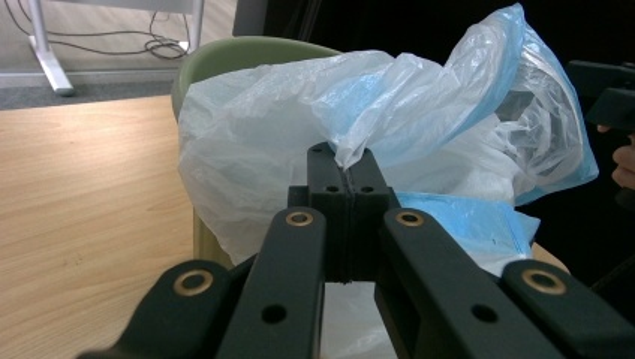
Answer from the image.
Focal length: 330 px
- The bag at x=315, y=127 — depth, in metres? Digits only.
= 0.126
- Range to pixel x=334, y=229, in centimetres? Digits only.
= 8.6
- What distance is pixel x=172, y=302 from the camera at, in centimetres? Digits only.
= 5.5
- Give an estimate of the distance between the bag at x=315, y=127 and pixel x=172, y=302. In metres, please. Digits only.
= 0.086
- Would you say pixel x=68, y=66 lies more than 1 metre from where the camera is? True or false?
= true
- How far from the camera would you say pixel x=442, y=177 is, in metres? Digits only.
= 0.139
